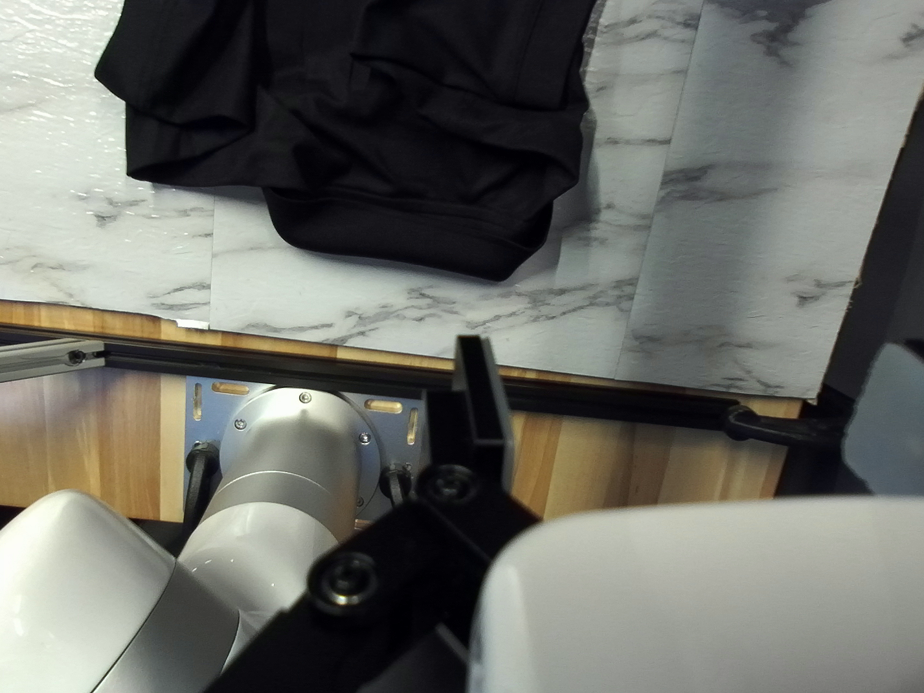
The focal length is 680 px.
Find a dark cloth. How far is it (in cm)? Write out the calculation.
Position in the image: (386, 106)
Edge pixels: (126, 136), (581, 136)
Size in pixels = 581 - 126 = 455 px
True size: about 29.4 cm
Depth = focal length * true size / size in pixels = 680 * 29.4 / 455 = 43.9 cm
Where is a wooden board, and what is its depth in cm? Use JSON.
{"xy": [598, 463], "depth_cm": 54.4}
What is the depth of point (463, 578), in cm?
10.6
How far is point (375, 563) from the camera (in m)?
0.097
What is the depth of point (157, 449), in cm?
54.7
